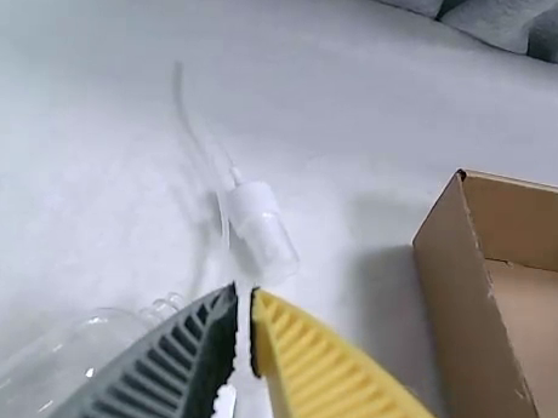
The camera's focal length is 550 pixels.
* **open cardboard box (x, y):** [476, 265]
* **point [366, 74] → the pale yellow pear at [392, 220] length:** not in the image
